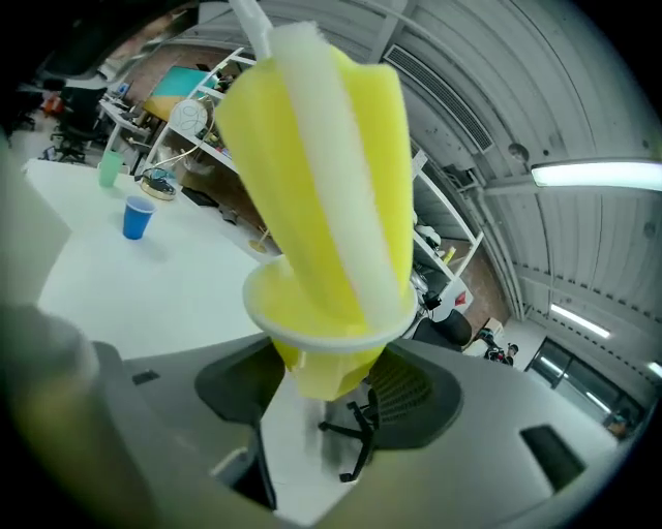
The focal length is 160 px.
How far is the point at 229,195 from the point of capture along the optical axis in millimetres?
1568

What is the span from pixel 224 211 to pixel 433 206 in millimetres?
1959

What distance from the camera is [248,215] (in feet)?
5.429

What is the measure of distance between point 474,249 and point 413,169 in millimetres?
1027

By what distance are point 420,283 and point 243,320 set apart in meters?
1.420

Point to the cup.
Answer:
[322, 362]

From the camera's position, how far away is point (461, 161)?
49.64 inches

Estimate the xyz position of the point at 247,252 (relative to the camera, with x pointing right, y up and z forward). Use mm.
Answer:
(-573, 49, 1022)

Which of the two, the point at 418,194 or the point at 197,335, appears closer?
the point at 197,335

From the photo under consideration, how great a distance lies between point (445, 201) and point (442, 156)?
0.834 metres

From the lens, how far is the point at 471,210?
167.8cm

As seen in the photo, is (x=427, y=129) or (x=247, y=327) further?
(x=427, y=129)

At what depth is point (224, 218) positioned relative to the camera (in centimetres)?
115.1

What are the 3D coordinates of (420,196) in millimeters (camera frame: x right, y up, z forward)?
(913, 631, 1377)

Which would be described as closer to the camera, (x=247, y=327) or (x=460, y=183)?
(x=247, y=327)

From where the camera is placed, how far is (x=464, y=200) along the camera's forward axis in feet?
5.405

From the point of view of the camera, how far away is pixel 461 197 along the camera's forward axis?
166.4 centimetres

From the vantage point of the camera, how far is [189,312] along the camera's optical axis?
21.6 cm
